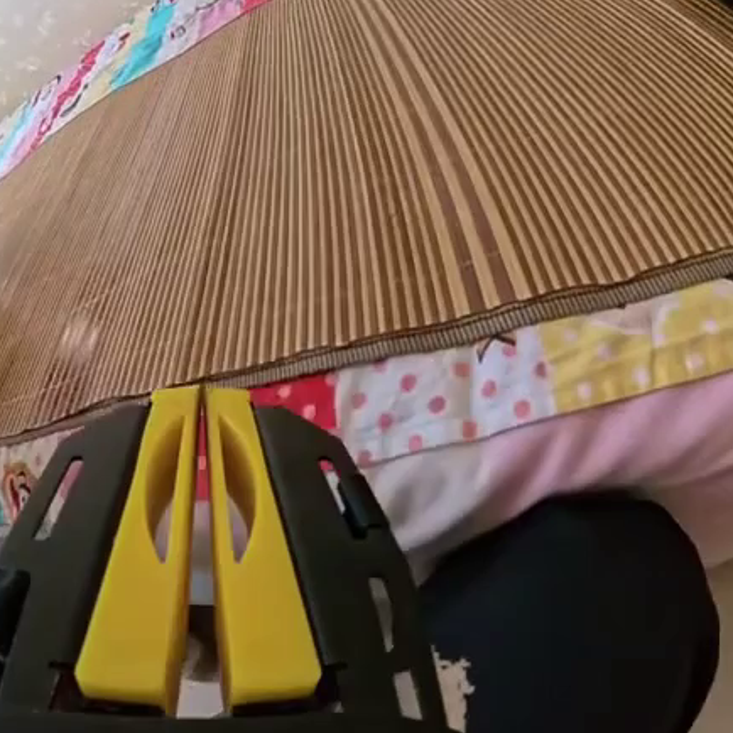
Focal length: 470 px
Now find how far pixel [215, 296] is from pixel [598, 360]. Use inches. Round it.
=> Close to 10 inches.
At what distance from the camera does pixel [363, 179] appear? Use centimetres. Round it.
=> 34 centimetres.
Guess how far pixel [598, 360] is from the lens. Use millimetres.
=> Approximately 218 millimetres.
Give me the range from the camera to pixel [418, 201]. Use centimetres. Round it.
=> Approximately 31 centimetres.
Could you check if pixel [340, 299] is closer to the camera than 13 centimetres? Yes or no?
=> no
